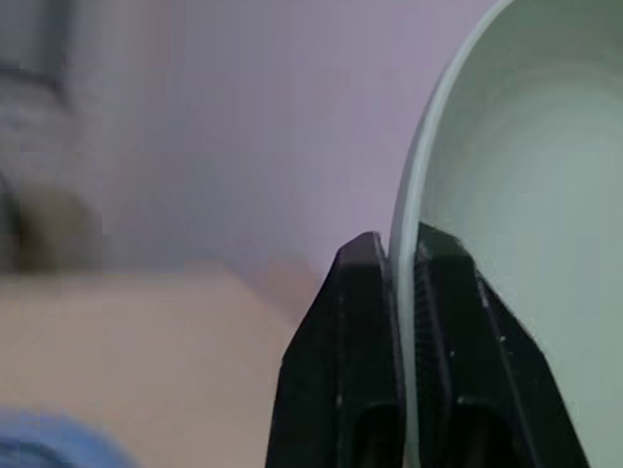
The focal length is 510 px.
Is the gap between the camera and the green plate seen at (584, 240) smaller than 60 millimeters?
no

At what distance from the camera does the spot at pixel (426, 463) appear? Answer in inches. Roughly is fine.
3 inches

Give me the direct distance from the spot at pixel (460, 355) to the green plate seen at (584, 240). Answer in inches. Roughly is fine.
4 inches

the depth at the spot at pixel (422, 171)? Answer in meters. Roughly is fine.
0.08 meters

